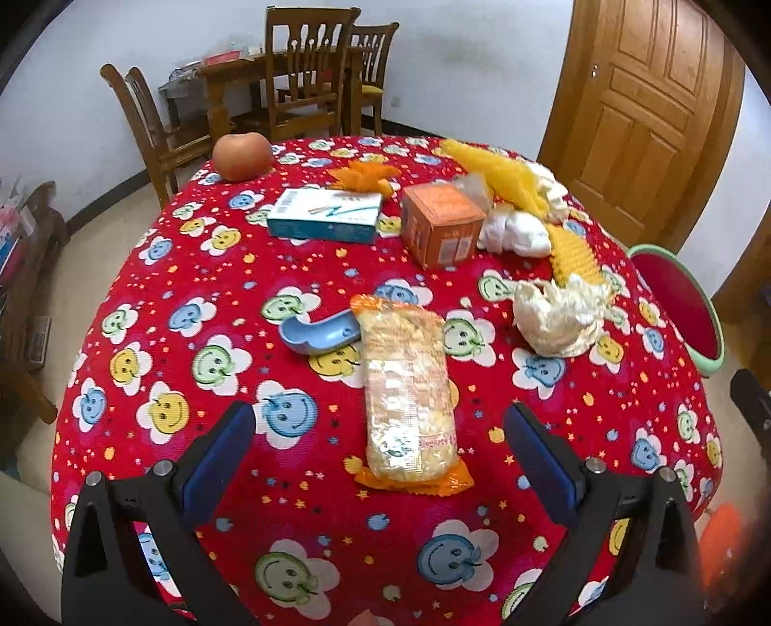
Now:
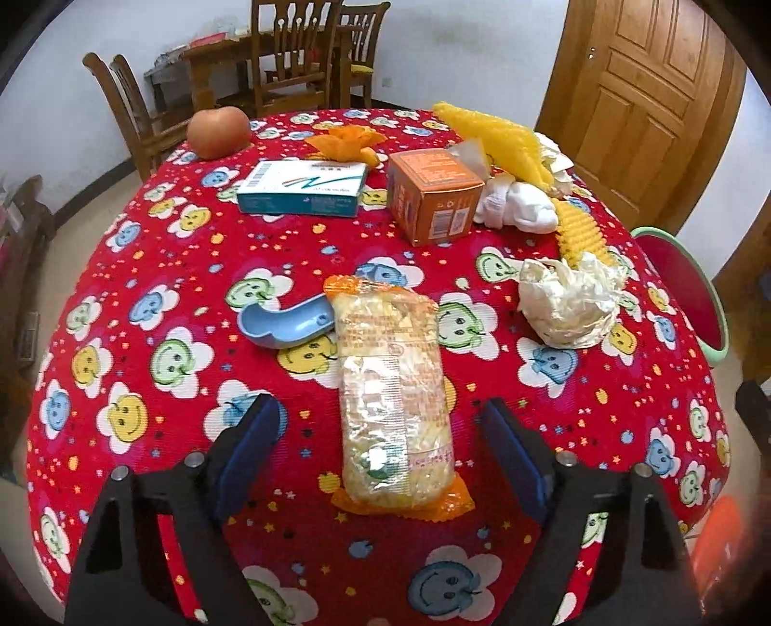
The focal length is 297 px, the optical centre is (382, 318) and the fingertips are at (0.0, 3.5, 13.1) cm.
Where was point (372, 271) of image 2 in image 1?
[389, 291]
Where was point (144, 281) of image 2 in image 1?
[180, 293]
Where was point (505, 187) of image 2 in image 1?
[505, 216]
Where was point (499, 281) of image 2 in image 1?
[497, 300]
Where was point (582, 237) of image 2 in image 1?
[573, 259]
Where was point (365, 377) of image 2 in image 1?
[386, 375]
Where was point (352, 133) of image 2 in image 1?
[370, 167]
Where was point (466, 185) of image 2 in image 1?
[469, 217]
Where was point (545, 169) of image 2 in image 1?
[541, 199]
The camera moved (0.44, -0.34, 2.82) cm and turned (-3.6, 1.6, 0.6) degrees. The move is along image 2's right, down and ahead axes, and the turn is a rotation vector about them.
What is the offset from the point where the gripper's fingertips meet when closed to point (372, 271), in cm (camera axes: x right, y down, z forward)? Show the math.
In image 1: (389, 291)
Lens distortion: small
Corrected for the turn = (389, 291) rotated by (3.6, -1.6, -0.6) degrees = (380, 272)
Shift in x = 380 - 372 = 8 px, too small to triangulate
Depth ~ 16.6 cm
Right of the camera = (x - centre x) * depth / focal length = (372 - 382) * 16.6 / 297 = -0.6 cm
Down from the camera = (y - centre y) * depth / focal length = (271 - 318) * 16.6 / 297 = -2.6 cm
Offset = (right, down, depth) - fingertips = (-0.6, -2.6, 16.6) - (0.0, 3.5, 13.1) = (-0.6, -6.1, 3.5) cm
If I closed now, would that point be between the fingertips? no
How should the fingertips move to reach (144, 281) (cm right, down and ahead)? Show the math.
In image 1: (180, 293)
Lens distortion: too large to triangulate
Depth ~ 15.4 cm
Right of the camera ~ -16.3 cm
Down from the camera ~ -2.5 cm
Offset = (right, down, depth) - fingertips = (-16.3, -2.5, 15.4) - (0.0, 3.5, 13.1) = (-16.3, -6.0, 2.3) cm
If I closed now, would that point be between the fingertips? no
